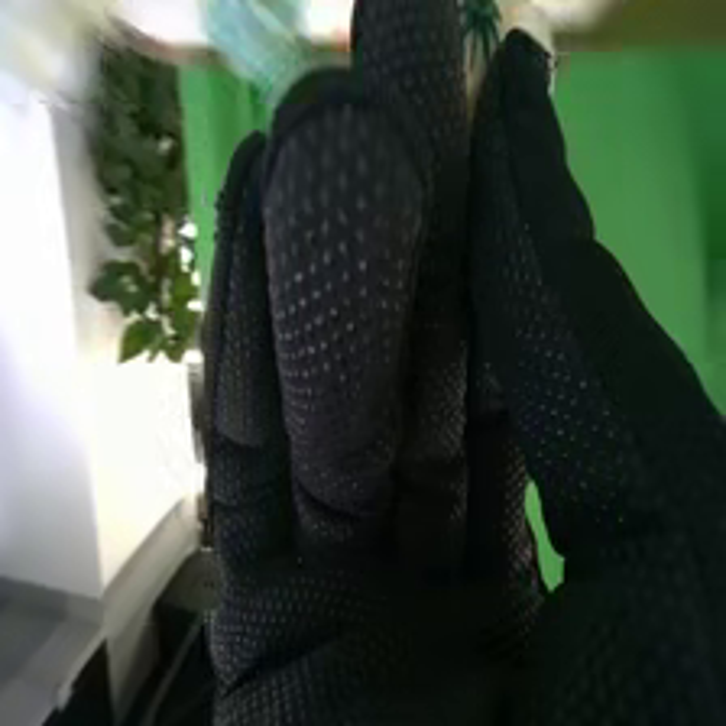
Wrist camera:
Prompt: what is distance of the spot at [115, 367] to the camera
Answer in metres. Return JSON.
Response: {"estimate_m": 2.72}

Prompt: Work out how far the spot at [131, 134] is from the camera's viewpoint. Answer in metres. Return JSON.
Response: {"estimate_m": 2.45}

Prompt: Could you figure out which of the spot at [46, 264] and the spot at [688, 147] is farther away? Return JSON.
Response: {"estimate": "spot at [46, 264]"}

